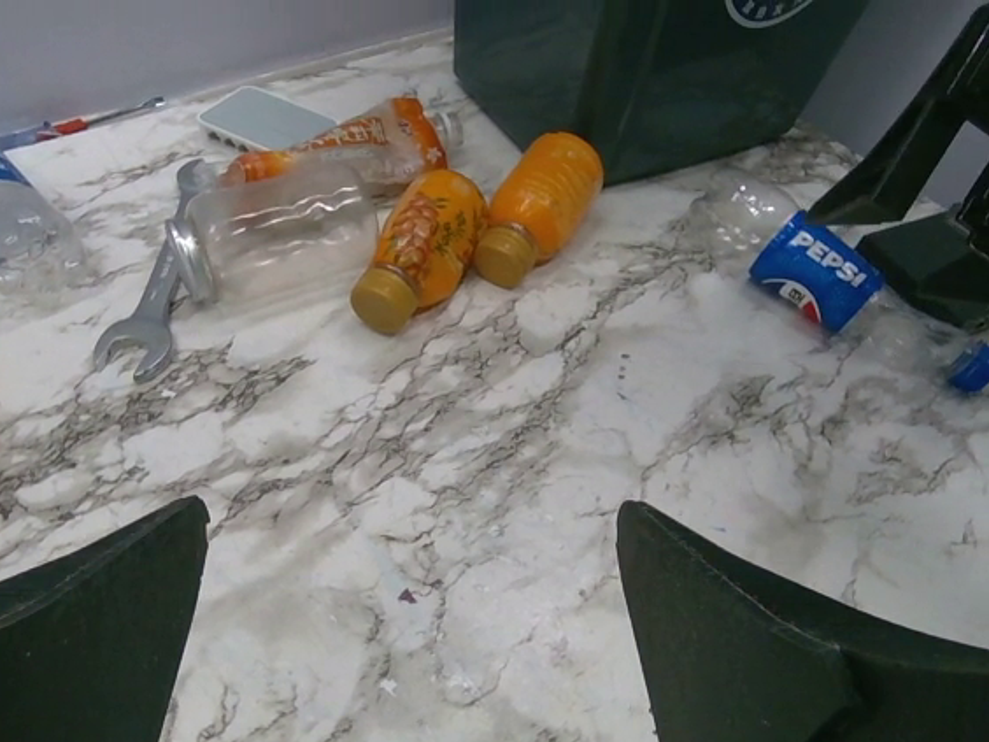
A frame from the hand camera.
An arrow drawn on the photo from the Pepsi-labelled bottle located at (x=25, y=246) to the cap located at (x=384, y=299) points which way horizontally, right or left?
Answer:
right
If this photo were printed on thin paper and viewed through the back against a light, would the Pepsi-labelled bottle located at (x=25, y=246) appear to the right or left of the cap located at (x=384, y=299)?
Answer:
right
